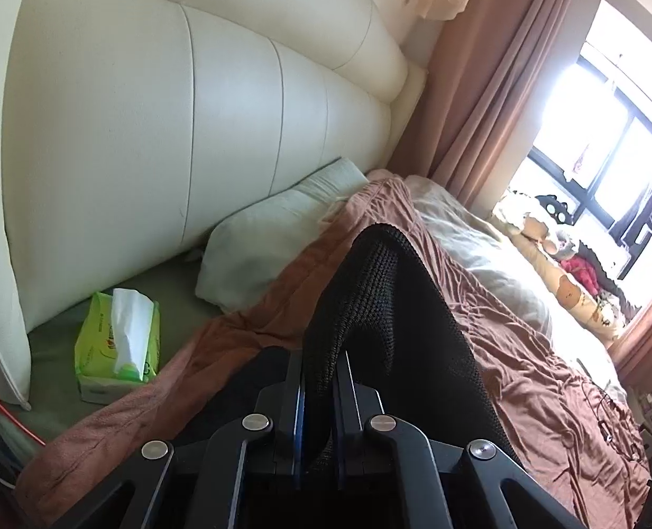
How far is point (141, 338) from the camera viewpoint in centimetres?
29.4

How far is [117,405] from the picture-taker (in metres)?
0.24

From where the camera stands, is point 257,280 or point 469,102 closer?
point 257,280

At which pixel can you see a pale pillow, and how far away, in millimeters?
(271,241), 482 millimeters

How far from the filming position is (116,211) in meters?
0.29

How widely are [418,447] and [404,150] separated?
1.61 meters

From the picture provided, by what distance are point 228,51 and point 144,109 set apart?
157 millimetres

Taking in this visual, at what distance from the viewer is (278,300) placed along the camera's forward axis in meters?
0.45

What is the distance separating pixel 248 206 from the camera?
21.45 inches

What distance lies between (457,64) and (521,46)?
0.36 m

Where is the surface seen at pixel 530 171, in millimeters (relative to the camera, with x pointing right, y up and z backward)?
(1576, 719, -2071)

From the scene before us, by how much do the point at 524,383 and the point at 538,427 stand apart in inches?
4.85

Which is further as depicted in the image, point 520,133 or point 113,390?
point 520,133

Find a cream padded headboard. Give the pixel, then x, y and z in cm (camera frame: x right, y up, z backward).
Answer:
(154, 145), at (-18.4, 13.0, -30.0)

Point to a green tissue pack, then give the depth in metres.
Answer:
[120,346], 0.263 metres

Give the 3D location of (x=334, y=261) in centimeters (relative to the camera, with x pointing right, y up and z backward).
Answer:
(1.2, 0.4, -47.2)

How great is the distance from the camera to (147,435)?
10.26 inches

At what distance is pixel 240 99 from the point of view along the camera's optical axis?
402mm

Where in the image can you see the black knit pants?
(397, 330)

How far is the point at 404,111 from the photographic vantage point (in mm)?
1382

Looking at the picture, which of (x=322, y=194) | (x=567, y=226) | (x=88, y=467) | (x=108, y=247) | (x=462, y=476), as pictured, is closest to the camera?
(x=462, y=476)
